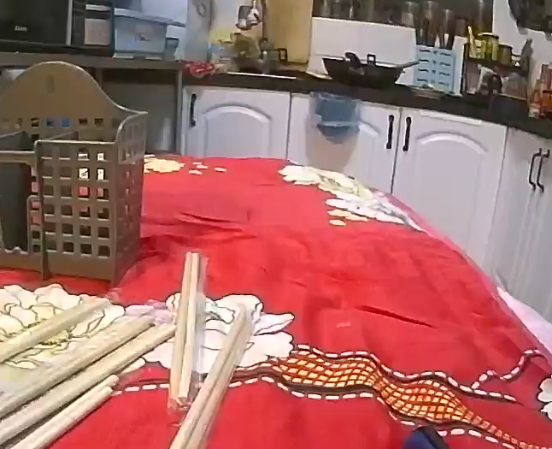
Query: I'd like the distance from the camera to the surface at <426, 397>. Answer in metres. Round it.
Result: That's 0.26 m.
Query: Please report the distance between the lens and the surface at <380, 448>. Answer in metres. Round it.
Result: That's 0.22 m.
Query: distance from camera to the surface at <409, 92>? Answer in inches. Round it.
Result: Depth: 74 in.
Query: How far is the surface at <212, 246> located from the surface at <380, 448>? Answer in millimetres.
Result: About 255 mm apart.
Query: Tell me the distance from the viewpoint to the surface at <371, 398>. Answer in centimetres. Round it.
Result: Maybe 26 cm.
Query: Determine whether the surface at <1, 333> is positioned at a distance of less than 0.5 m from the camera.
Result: Yes.
